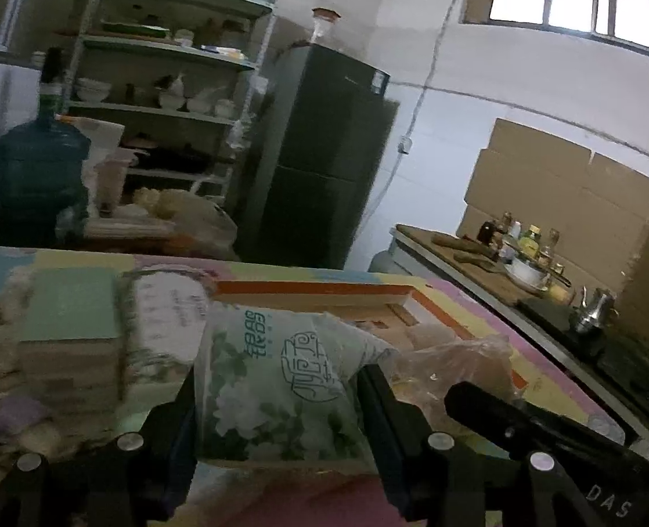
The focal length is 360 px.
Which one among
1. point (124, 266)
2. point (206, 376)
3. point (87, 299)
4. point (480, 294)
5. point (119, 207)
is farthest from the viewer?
point (119, 207)

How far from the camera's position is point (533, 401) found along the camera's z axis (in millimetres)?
373

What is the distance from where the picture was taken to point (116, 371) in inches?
7.25

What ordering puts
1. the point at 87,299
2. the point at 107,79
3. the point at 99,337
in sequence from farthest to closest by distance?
the point at 107,79
the point at 87,299
the point at 99,337

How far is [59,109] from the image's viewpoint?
1.264 metres

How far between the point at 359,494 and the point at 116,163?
1.330 meters

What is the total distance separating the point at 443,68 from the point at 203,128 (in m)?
1.481

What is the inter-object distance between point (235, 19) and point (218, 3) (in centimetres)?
21.1

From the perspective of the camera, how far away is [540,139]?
135.7 cm

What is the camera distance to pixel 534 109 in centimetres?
138.9

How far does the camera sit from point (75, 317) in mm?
179

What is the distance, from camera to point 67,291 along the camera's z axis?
7.73 inches

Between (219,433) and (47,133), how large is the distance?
37.11 inches

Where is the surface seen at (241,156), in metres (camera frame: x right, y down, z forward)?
(-0.485, -0.644, 2.035)

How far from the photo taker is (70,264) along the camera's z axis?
33.5 centimetres

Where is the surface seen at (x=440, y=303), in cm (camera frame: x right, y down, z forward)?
(19.8, 6.6, 58.0)

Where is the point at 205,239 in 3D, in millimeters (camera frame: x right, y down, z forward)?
(-356, -74, 1028)

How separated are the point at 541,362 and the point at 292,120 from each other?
1682mm

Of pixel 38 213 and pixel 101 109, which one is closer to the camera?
pixel 38 213

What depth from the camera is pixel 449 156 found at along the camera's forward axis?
182.5 centimetres

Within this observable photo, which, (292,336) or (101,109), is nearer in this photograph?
(292,336)

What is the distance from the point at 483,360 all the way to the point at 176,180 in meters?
1.982

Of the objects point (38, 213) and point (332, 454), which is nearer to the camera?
point (332, 454)
